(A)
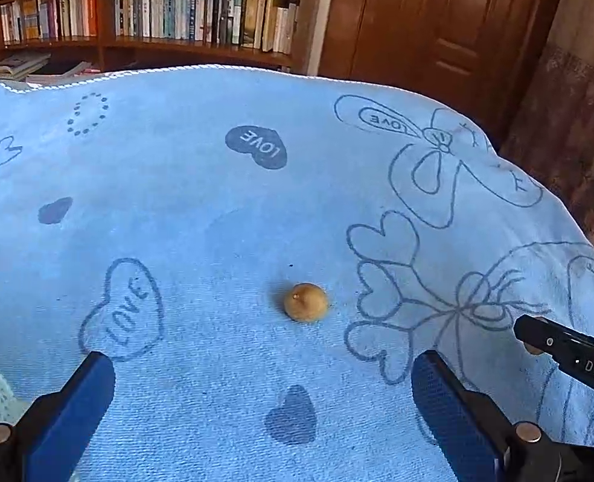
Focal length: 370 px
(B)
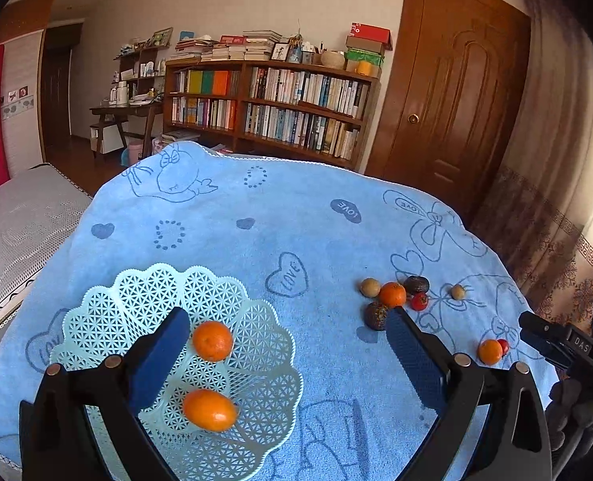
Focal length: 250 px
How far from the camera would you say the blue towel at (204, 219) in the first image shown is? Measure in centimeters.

Approx. 29.4 centimeters

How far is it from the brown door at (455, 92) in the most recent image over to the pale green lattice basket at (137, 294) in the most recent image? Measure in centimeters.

Approx. 169.3 centimeters

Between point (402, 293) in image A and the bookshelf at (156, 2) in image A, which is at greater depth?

The bookshelf at (156, 2) in image A

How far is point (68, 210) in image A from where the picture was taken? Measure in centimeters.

Approx. 27.0 centimeters

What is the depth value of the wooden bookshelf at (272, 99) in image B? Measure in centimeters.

Approx. 137.9 centimeters

